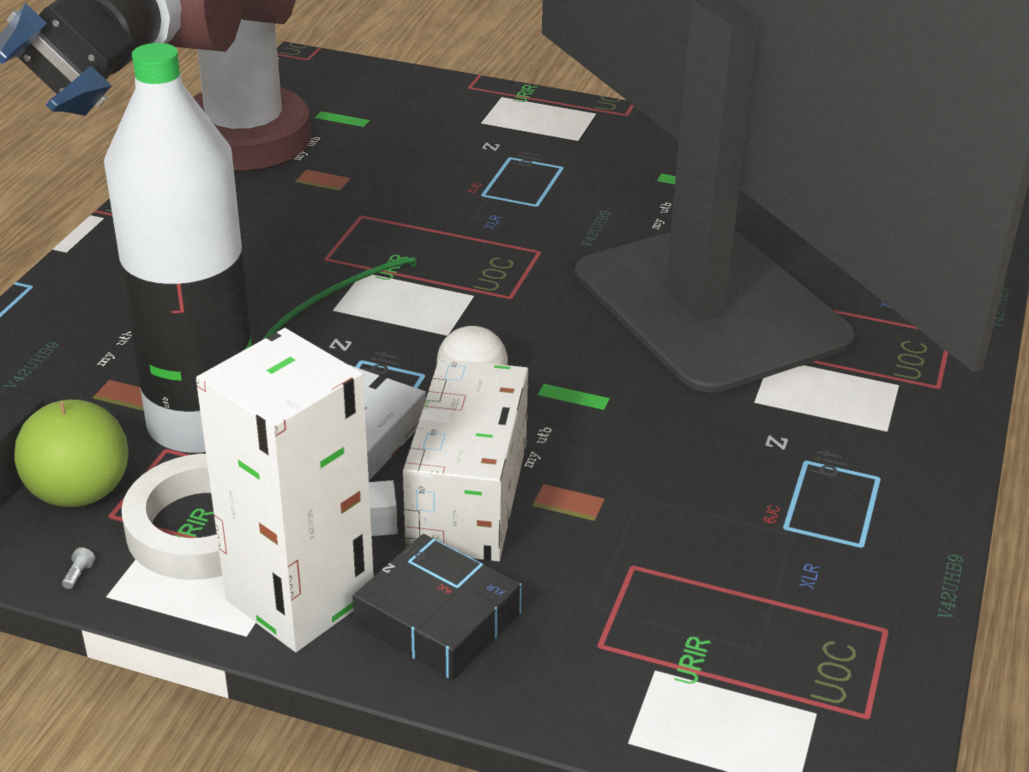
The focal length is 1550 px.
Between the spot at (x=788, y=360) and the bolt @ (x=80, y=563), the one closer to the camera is the bolt @ (x=80, y=563).
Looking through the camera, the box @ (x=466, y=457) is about 1074 mm away.
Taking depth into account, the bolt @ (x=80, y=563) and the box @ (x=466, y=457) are 279 mm apart.
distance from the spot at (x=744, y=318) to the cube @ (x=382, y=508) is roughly 397 mm
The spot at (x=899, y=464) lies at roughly 1195 mm from the camera.
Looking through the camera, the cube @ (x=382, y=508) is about 1105 mm away.
